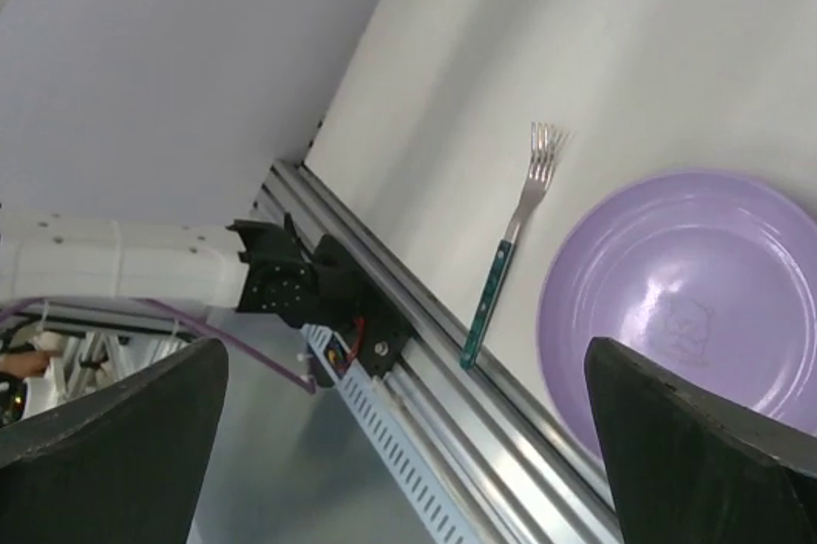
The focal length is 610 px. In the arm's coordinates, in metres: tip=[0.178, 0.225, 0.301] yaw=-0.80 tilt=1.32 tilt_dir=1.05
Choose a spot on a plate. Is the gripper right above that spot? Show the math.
Plate: pixel (698, 305)
Spot straight below the gripper: (781, 412)
Gap right in the picture ~ -0.036 m
Gap up in the picture ~ 0.069 m
Picture right, in the arm's axes = (cos(yaw), sin(yaw)) = (cos(-0.80), sin(-0.80)) = (0.697, -0.717)
Picture up, in the arm's axes = (-sin(yaw), cos(yaw)) = (0.717, 0.697)
Move = gap right * picture right + gap up * picture up = -0.036 * (0.697, -0.717) + 0.069 * (0.717, 0.697) = (0.024, 0.074) m
Goal = tip + move = (0.178, 0.225) + (0.024, 0.074) = (0.202, 0.299) m
Distance to move = sqrt(0.024**2 + 0.074**2) = 0.078 m
Lined up (within 0.02 m)? 0.078 >= 0.02, so no
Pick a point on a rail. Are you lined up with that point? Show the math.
Rail: pixel (436, 351)
Spot straight below the gripper: (781, 412)
Gap right in the picture ~ -0.277 m
Gap up in the picture ~ 0.071 m
Picture right, in the arm's axes = (cos(yaw), sin(yaw)) = (cos(-0.80), sin(-0.80)) = (0.697, -0.717)
Picture up, in the arm's axes = (-sin(yaw), cos(yaw)) = (0.717, 0.697)
Move = gap right * picture right + gap up * picture up = -0.277 * (0.697, -0.717) + 0.071 * (0.717, 0.697) = (-0.142, 0.248) m
Goal = tip + move = (0.178, 0.225) + (-0.142, 0.248) = (0.036, 0.473) m
Distance to move = sqrt((-0.142)**2 + 0.248**2) = 0.286 m
Lined up (within 0.02 m)? 0.286 >= 0.02, so no
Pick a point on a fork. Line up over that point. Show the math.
Fork: pixel (510, 235)
Spot straight below the gripper: (781, 412)
Gap right in the picture ~ -0.182 m
Gap up in the picture ~ 0.156 m
Picture right, in the arm's axes = (cos(yaw), sin(yaw)) = (cos(-0.80), sin(-0.80)) = (0.697, -0.717)
Picture up, in the arm's axes = (-sin(yaw), cos(yaw)) = (0.717, 0.697)
Move = gap right * picture right + gap up * picture up = -0.182 * (0.697, -0.717) + 0.156 * (0.717, 0.697) = (-0.015, 0.239) m
Goal = tip + move = (0.178, 0.225) + (-0.015, 0.239) = (0.163, 0.464) m
Distance to move = sqrt((-0.015)**2 + 0.239**2) = 0.239 m
Lined up already (within 0.02 m)? 0.239 >= 0.02, so no
